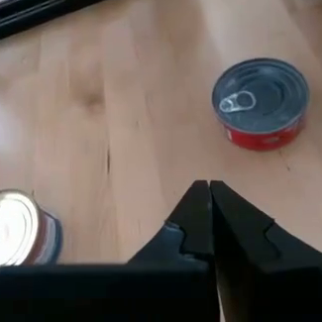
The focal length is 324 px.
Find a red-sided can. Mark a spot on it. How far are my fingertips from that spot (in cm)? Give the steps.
Where the fingertips would meet: pixel (204, 197), depth ≈ 10.9 cm
Red-sided can: pixel (262, 103), depth ≈ 29.3 cm
Forward = object depth − fingertip depth = 29.3 − 10.9 = 18.4 cm
Right of the fingertips ≈ 7.0 cm
Down from the fingertips ≈ -5.3 cm
Straight-line distance = √(forward² + right² + down²) = √(18.4² + 7.0² + (-5.3)²) = 20.4 cm
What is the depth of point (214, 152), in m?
0.31
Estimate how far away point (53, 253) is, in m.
0.28
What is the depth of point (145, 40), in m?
0.43
